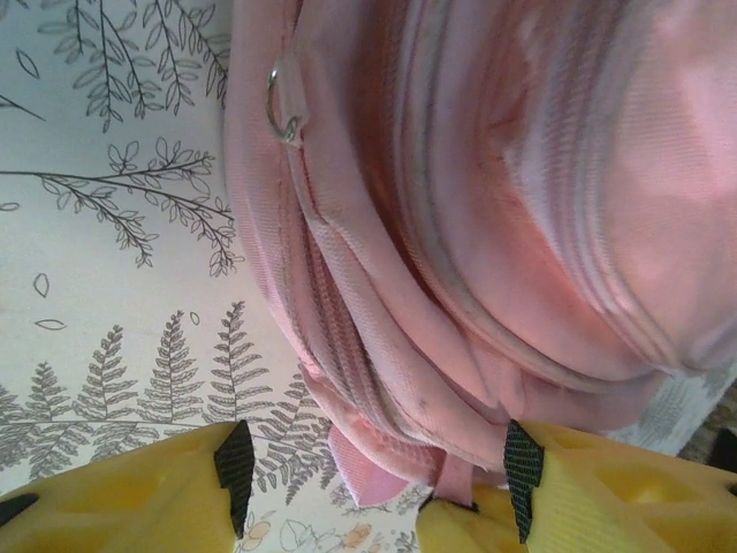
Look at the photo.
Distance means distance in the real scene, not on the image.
Point (x=141, y=525) and point (x=647, y=122) sit about 4 inches from each other.
Of the two, point (x=301, y=294) and point (x=141, y=525), the farther is point (x=301, y=294).
The range from the camera to point (x=106, y=222) is 5 inches.
The range from the camera to point (x=329, y=219) is 4 inches.
The z-distance from the camera to point (x=647, y=122) is 3 inches.
